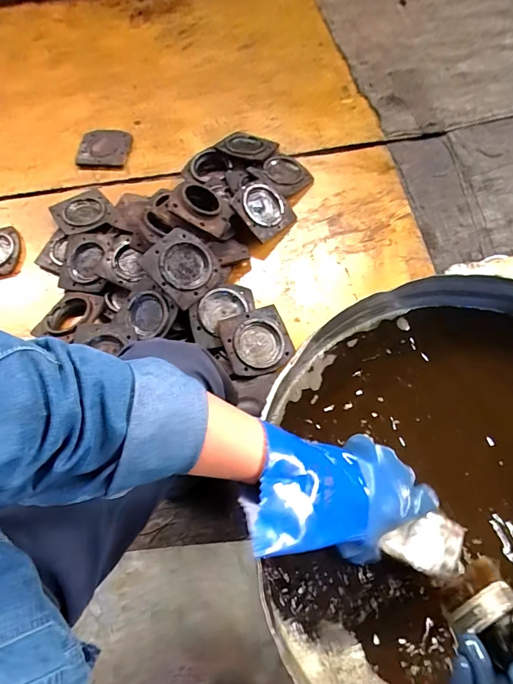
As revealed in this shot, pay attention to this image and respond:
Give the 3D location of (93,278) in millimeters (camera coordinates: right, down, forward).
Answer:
(-414, -162, 1003)

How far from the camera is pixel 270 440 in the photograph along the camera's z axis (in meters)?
0.348

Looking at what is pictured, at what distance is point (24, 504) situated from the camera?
0.319 meters

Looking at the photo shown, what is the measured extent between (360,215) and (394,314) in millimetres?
575

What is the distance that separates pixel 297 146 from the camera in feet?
3.944

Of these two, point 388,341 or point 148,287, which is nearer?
point 388,341

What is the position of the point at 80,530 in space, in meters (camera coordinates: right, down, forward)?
(-0.173, 0.185, 0.387)

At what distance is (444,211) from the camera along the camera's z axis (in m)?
1.058

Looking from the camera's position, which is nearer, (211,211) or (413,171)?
(211,211)

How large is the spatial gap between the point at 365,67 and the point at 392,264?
851 millimetres

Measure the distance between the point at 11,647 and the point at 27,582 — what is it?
0.043 metres

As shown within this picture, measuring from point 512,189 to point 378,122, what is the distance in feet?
1.423

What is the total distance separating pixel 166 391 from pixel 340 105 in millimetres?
1290

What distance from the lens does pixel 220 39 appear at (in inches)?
70.20

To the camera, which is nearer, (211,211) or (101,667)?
(101,667)

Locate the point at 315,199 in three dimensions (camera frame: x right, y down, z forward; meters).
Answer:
(0.165, -0.401, 1.106)

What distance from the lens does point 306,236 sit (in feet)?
3.431

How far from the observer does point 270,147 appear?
117.5cm

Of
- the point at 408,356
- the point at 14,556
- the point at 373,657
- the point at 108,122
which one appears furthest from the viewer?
the point at 108,122

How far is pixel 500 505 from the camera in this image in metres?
0.477

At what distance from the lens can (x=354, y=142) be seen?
1.189 metres

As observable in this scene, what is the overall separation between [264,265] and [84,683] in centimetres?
85.5

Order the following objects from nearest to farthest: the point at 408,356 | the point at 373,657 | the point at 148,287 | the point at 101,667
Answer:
the point at 373,657 < the point at 408,356 < the point at 101,667 < the point at 148,287
